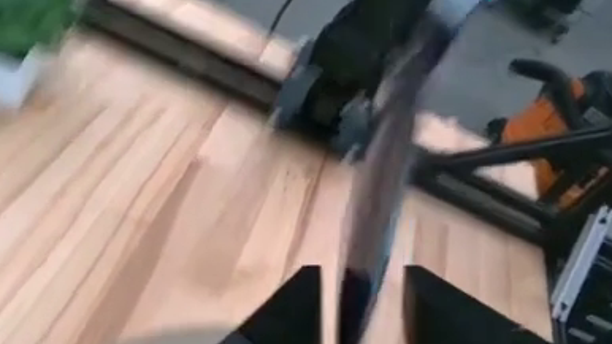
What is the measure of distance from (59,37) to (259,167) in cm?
24.2

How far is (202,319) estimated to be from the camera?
451 mm

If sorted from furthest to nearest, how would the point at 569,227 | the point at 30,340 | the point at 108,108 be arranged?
the point at 569,227 → the point at 108,108 → the point at 30,340

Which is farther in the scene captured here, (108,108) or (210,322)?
(108,108)

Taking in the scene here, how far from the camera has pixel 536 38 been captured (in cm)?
370.9

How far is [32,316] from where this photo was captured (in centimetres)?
40.2

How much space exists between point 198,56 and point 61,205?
286mm

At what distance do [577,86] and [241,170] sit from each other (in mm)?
1896

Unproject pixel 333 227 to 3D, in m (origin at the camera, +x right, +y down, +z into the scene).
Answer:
(0.032, 0.064, 0.584)

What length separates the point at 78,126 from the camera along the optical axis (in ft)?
1.798

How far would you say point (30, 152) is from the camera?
0.505 metres

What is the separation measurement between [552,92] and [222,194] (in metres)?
1.843

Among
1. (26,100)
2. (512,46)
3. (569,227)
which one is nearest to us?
(26,100)

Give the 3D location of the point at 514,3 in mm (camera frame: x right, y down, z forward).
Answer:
(1554, -1249, 3854)

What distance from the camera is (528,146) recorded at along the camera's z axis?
60.2cm

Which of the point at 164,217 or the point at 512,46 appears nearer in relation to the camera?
the point at 164,217

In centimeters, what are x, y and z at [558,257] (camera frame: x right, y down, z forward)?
(34.5, 11.7, 68.5)

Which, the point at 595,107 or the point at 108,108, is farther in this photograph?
the point at 595,107

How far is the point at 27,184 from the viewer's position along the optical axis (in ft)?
1.573

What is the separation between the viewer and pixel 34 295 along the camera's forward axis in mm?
413

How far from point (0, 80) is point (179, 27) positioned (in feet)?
0.860

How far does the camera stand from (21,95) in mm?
518

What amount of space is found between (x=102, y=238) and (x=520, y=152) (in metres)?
0.469
